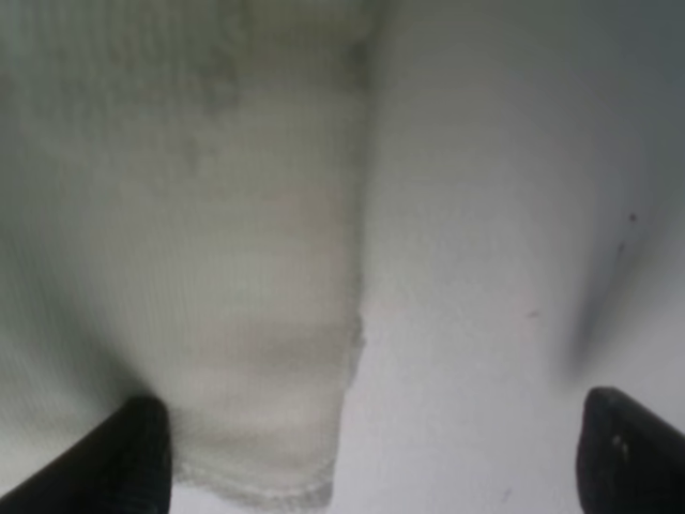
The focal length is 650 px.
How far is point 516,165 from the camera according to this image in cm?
9.4

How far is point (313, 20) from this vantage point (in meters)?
0.082

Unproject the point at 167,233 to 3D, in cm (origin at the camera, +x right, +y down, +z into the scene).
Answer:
(-2.6, -0.3, 9.9)

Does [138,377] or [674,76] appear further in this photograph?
[138,377]

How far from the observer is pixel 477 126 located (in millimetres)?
91

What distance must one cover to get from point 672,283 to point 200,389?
8.2cm

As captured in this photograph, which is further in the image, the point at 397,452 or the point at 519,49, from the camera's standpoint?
the point at 397,452

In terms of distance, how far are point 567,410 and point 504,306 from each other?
30 mm

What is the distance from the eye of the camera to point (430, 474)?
0.131 meters

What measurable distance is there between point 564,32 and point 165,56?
2.01 inches

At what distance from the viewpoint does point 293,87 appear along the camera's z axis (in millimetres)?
87

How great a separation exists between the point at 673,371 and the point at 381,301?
5.7 cm

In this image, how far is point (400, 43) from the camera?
84mm

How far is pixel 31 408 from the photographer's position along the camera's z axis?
0.116 meters

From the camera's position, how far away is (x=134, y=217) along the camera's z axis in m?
0.097

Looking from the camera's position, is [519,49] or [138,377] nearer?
[519,49]

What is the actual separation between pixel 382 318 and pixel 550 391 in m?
0.037

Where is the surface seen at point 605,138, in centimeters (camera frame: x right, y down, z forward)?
(3.8, -1.6, 9.4)

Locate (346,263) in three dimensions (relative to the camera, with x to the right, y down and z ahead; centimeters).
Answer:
(0.1, 0.2, 10.2)

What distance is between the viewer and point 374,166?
0.306 feet
